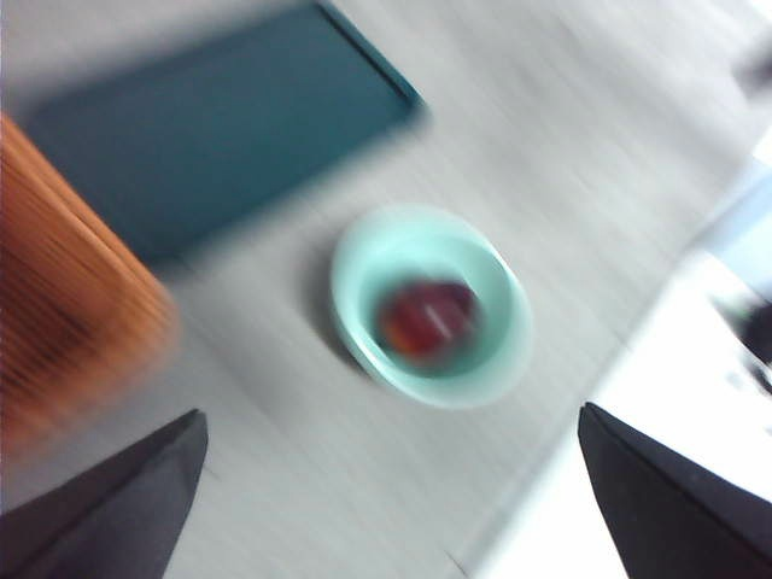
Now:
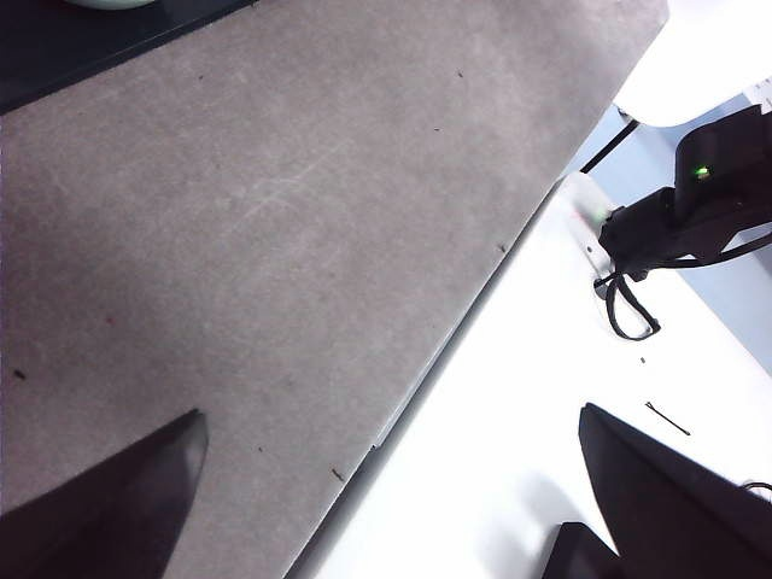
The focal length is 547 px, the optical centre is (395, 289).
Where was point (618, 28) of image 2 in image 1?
[751, 104]
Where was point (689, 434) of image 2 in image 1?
out of view
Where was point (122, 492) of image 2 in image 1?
on the gripper
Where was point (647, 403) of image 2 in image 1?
out of view
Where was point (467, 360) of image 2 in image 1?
hidden
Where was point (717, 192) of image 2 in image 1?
out of view
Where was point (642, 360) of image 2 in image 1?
out of view
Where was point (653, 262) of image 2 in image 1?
out of view
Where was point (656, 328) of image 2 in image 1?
out of view
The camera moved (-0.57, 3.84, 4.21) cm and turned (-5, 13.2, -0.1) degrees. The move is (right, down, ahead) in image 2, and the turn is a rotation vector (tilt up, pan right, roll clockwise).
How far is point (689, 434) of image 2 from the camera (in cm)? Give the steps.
Same point in image 1: out of view, so can't triangulate
Depth by eye ≈ 48.0 cm
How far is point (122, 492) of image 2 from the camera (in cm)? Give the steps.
Same point in image 1: it moves with the camera, so can't triangulate
Depth by eye ≈ 8.9 cm
